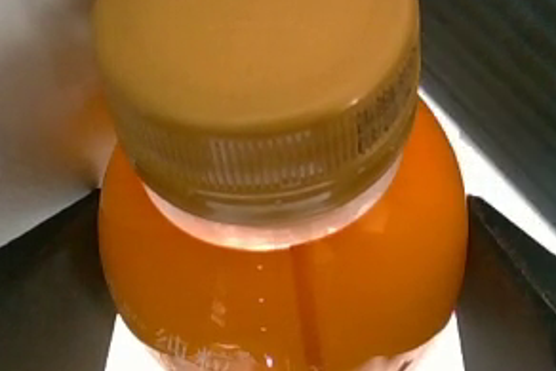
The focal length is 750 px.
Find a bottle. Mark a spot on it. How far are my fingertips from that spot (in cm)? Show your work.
Where the fingertips would meet: at (286, 207), depth ≈ 14.9 cm
Bottle: at (282, 210), depth ≈ 8.6 cm
Forward = object depth - fingertip depth = 8.6 - 14.9 = -6.3 cm
Right of the fingertips ≈ 0.2 cm
Down from the fingertips ≈ -0.7 cm
Distance = √(forward² + right² + down²) = √((-6.3)² + 0.2² + (-0.7)²) = 6.3 cm
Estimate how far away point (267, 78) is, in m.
0.079
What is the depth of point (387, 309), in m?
0.099
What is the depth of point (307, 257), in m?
0.095
